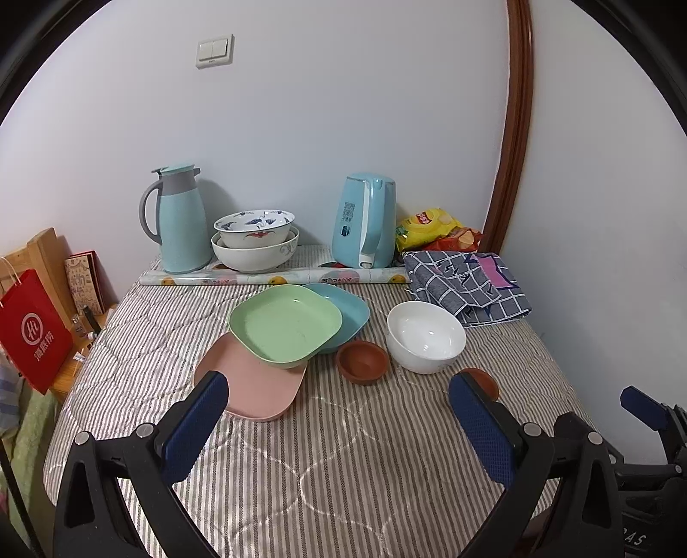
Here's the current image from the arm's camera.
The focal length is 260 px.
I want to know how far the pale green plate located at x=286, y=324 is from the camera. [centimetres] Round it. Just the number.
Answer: 38
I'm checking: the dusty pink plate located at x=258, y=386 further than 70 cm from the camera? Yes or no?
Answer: No.
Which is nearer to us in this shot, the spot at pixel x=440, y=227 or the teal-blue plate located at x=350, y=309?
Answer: teal-blue plate located at x=350, y=309
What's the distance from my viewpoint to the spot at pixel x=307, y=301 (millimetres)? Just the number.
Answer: 405
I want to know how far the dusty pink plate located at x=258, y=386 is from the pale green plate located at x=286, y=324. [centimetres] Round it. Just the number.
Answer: 10
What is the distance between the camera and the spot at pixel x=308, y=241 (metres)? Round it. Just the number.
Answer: 0.69
